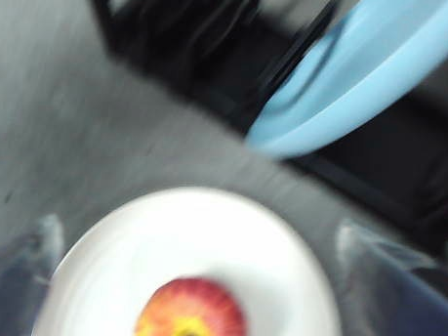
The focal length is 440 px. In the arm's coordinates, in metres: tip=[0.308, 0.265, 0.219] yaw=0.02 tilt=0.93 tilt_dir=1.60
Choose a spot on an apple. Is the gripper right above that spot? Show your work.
Apple: at (189, 329)
Where the gripper would land: (201, 320)
Error right in the picture: about -0.007 m
Error up in the picture: about -0.005 m
Picture right, in the arm's axes = (cos(yaw), sin(yaw)) = (cos(0.02), sin(0.02)) = (1.000, 0.020)
Picture up, in the arm's axes = (-sin(yaw), cos(yaw)) = (-0.020, 1.000)
Move = error right * picture right + error up * picture up = -0.007 * (1.000, 0.020) + (-0.005) * (-0.020, 1.000) = (-0.007, -0.005) m
New position = tip + move = (0.308, 0.265) + (-0.007, -0.005) = (0.301, 0.260) m
Distance to move = sqrt((-0.007)^2 + (-0.005)^2) = 0.009 m
Lined up (within 0.02 m)? 0.009 < 0.02, so yes
